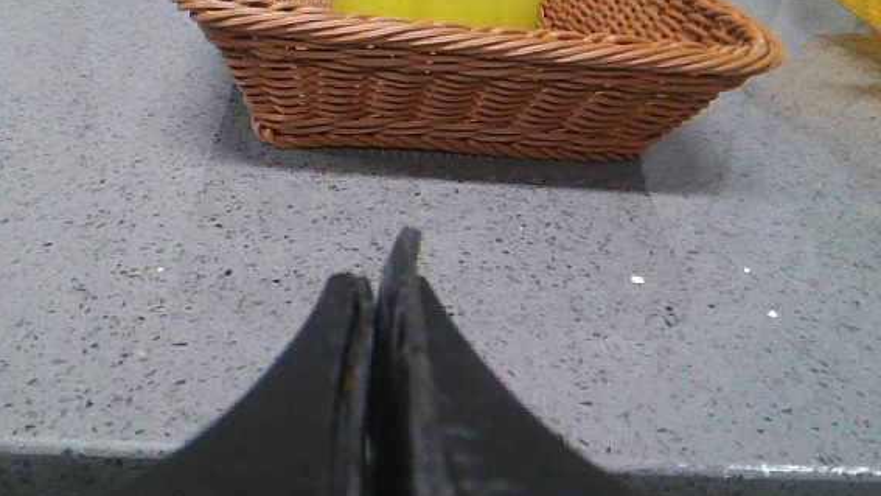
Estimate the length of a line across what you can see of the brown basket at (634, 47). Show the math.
Real span ~ 23.2 cm
Edges: (181, 7), (767, 30)
Span in pixels = sqrt((767 - 181)**2 + (30 - 7)**2) = 586 px
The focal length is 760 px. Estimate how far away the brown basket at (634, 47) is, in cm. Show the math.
Depth = focal length * real span / span in pixels = 760 * 23.2 / 586 = 30.1 cm
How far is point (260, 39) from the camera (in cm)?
27.3
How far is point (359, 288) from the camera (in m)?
0.115
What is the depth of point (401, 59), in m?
0.278
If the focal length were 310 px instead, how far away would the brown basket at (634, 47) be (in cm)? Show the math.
Depth = focal length * real span / span in pixels = 310 * 23.2 / 586 = 12.3 cm
